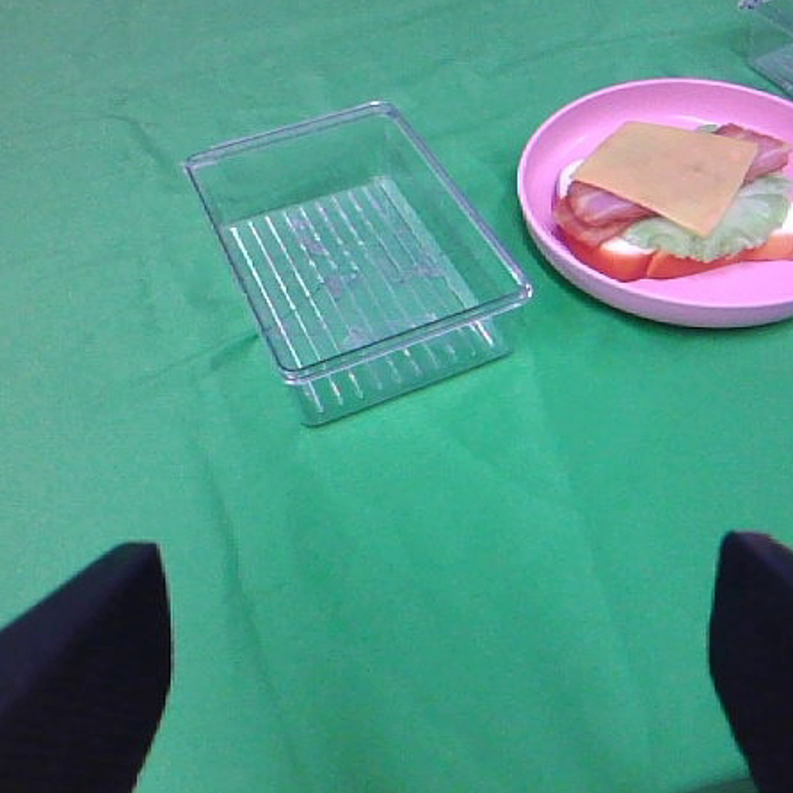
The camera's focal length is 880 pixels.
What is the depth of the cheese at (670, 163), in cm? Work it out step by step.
Physical span ≈ 8.3 cm
Endpoints: (610, 136), (736, 193)
Span in the image = √((736 − 610)² + (193 − 136)²) = 138 px
Depth = focal length × physical span / span in the image = 880 × 8.3 / 138 = 52.9 cm
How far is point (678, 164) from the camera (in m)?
0.511
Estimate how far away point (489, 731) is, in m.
0.346
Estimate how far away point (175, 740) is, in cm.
34.7
